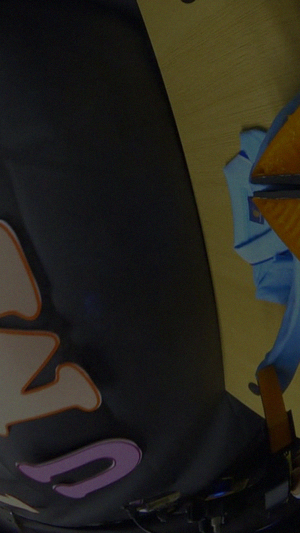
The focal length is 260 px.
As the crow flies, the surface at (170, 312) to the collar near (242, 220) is 21 cm.
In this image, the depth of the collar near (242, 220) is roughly 34 cm.
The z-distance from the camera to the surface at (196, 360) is 51 cm.
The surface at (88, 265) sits 35 cm from the camera.
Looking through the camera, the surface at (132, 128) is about 34 cm away.
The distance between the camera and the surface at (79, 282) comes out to 34 cm.
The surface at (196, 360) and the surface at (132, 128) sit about 47 cm from each other.
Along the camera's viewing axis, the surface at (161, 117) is 36 cm out.
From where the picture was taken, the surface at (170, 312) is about 44 cm away.
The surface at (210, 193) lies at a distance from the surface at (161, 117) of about 16 cm.
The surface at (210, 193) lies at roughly 38 cm from the camera.
